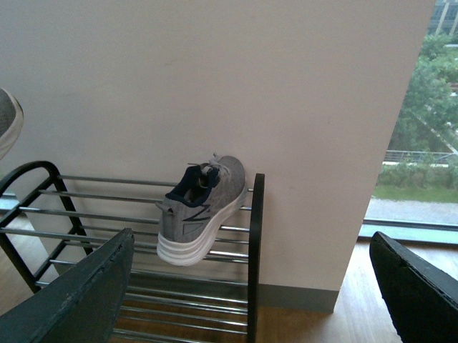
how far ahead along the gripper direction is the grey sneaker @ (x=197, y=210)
The grey sneaker @ (x=197, y=210): 278 millimetres.
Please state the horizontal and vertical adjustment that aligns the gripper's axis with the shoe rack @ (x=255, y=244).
The gripper should go 32 millimetres right and 244 millimetres down.
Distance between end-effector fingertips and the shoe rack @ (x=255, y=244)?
Looks like 352 millimetres.
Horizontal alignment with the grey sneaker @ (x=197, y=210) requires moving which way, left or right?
Pretty sure it's left.
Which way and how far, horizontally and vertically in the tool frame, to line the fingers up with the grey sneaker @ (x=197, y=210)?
You'd move 59 millimetres left and 199 millimetres down.
